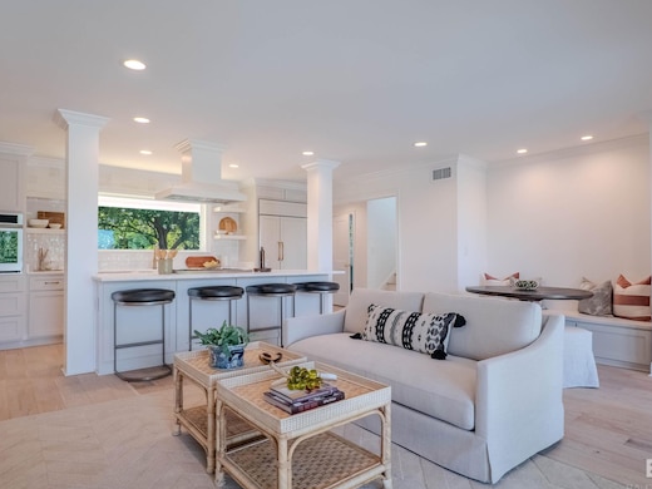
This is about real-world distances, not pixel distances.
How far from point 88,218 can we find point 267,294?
1.90 metres

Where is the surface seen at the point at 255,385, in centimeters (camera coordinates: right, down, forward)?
(-37, 73, 215)

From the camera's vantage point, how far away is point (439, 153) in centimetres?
546

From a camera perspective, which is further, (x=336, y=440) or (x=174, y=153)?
(x=174, y=153)

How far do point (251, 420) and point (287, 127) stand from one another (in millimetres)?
3188

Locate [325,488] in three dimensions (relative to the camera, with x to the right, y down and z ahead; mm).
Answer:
(-2, 1055, 1786)

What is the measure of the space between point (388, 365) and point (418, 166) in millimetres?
4050

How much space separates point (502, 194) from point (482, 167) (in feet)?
1.60

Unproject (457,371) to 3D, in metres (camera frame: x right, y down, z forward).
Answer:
(0.76, 0.74, 2.40)

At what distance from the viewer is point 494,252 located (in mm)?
5953

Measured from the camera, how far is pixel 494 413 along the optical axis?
2.03 meters

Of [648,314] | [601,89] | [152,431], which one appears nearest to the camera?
[152,431]

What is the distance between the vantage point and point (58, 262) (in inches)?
223

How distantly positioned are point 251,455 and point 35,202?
5223mm

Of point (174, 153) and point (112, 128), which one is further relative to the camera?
point (174, 153)

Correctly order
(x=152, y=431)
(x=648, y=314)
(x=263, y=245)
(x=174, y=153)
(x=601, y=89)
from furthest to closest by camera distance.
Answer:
(x=263, y=245) → (x=174, y=153) → (x=648, y=314) → (x=601, y=89) → (x=152, y=431)

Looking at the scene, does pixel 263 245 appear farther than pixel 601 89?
Yes

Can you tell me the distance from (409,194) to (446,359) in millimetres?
3834

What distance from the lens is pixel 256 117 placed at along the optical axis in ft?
13.1

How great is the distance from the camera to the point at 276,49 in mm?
2660

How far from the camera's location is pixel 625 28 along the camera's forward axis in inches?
94.0

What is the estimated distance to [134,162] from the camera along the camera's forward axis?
19.4 ft

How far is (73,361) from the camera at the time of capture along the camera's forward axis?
12.6ft
